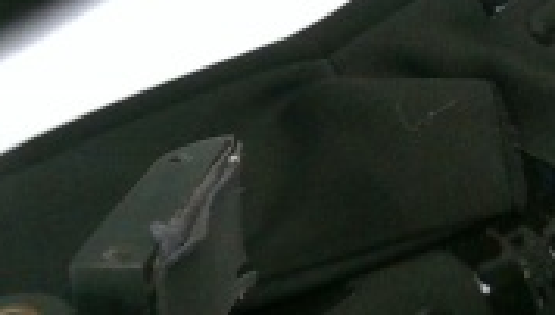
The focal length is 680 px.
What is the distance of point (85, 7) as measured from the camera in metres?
0.17

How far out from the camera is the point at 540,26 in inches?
5.97

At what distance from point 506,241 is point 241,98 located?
0.220ft

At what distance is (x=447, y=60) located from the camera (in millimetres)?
148

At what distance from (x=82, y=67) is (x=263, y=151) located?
5.5 cm

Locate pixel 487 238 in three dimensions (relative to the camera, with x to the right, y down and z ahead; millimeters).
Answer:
(36, 14, 112)

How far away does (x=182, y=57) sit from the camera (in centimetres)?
16.4

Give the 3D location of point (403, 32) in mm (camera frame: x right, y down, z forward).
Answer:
(30, -29, 157)

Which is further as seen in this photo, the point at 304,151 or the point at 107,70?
the point at 107,70

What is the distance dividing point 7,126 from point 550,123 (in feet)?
0.39

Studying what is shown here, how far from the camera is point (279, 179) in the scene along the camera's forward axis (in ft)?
0.43

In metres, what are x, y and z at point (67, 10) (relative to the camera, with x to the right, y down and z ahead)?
(-0.051, -0.036, 0.175)

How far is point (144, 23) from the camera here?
0.17 m

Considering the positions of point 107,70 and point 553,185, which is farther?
point 107,70

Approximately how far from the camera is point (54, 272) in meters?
0.13

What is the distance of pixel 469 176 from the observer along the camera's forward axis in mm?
122

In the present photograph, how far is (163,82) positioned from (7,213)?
0.04m

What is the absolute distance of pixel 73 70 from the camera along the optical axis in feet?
0.55

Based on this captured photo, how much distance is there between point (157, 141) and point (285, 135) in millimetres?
27

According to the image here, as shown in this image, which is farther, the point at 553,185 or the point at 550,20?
the point at 550,20

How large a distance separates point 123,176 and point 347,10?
0.213 feet
